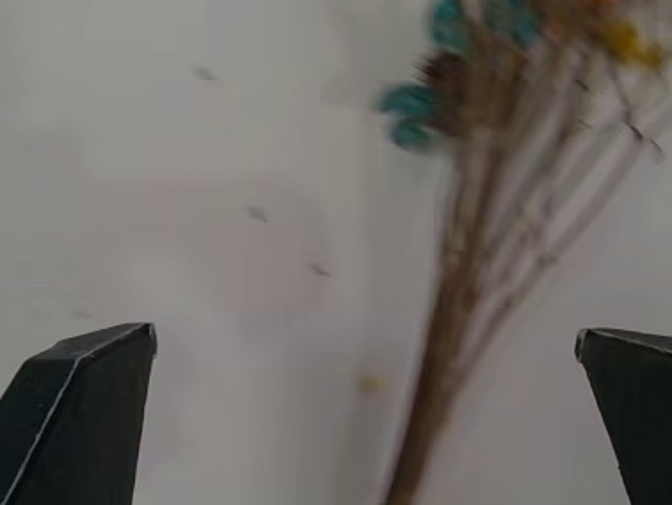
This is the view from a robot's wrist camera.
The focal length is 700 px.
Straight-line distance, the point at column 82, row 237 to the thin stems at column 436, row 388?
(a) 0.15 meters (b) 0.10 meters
(b) 0.10 meters
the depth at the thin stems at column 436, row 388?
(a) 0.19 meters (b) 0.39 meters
(a) 0.19 meters
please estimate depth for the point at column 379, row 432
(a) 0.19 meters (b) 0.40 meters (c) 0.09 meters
(a) 0.19 meters
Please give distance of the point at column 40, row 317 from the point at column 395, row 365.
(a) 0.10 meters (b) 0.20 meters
(a) 0.10 meters
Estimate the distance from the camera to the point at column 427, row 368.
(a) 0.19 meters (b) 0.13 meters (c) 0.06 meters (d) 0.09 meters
(a) 0.19 meters
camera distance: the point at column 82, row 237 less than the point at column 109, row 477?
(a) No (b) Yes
(a) No
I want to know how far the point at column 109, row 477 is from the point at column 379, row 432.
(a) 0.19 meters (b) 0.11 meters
(b) 0.11 meters
